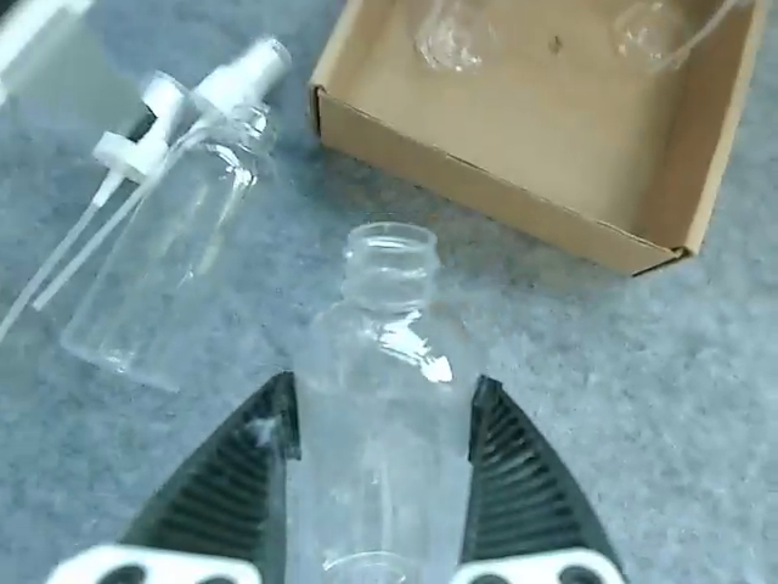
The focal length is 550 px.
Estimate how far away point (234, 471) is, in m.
0.093
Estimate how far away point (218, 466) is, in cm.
9.2
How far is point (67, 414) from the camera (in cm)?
20.4
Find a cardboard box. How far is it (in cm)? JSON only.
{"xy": [590, 155], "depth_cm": 24.8}
